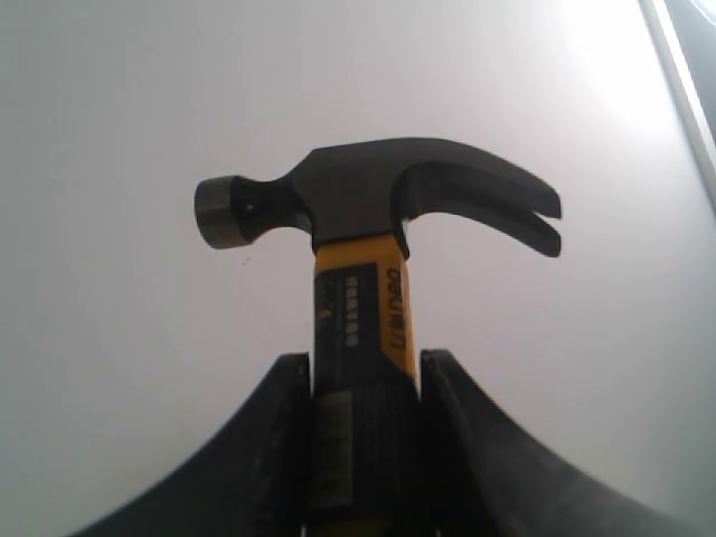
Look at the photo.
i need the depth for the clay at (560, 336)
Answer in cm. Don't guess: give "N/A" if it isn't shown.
N/A
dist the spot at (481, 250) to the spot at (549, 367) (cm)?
18.7 centimeters
